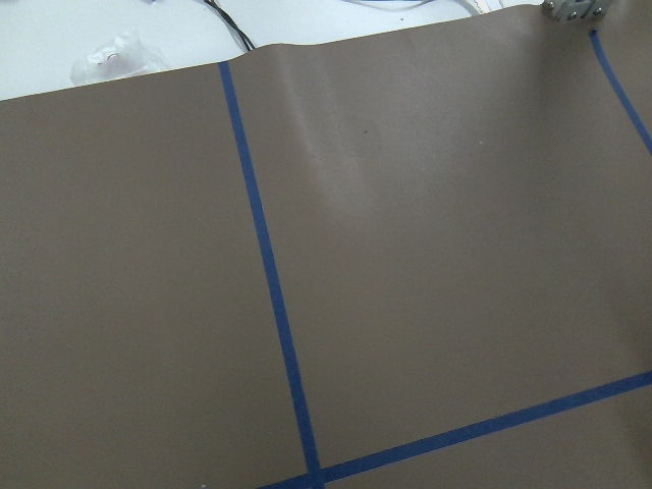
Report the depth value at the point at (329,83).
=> I'd estimate 0.483 m.
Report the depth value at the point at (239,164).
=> I'd estimate 0.446 m.
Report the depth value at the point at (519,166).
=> I'd estimate 0.459 m.
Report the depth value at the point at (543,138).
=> I'd estimate 0.472 m.
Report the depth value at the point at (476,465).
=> I'd estimate 0.364 m.
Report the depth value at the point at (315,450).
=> I'd estimate 0.362 m.
